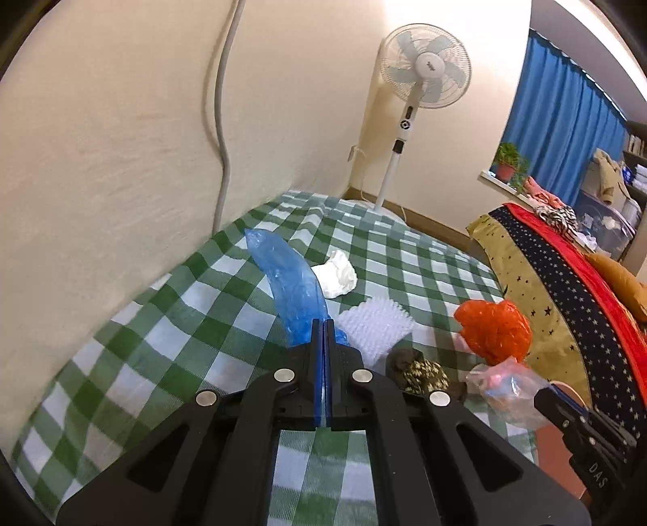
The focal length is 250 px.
Question: Estimate the distance between the camera and the spot at column 150, row 195.
[A] 18 cm
[B] 35 cm
Answer: A

Question: Tell me if the blue bag located at column 291, row 283 is beyond 10 cm from the camera.
[A] Yes
[B] No
Answer: A

Question: The spot at column 519, row 215 vs the checked counter located at column 194, row 316, which is nearer the lens?
[A] the checked counter located at column 194, row 316
[B] the spot at column 519, row 215
Answer: A

Question: The spot at column 230, row 119 is how far from the camera?
[A] 39 cm
[B] 24 cm
Answer: B

Question: How do the spot at column 428, row 338 and the spot at column 278, row 125 compare, which is closer to the camera?
[A] the spot at column 428, row 338
[B] the spot at column 278, row 125
Answer: A

Question: distance between the spot at column 150, row 195 and the checked counter located at column 194, row 316?
[A] 33 cm
[B] 12 cm
[C] 19 cm
Answer: B

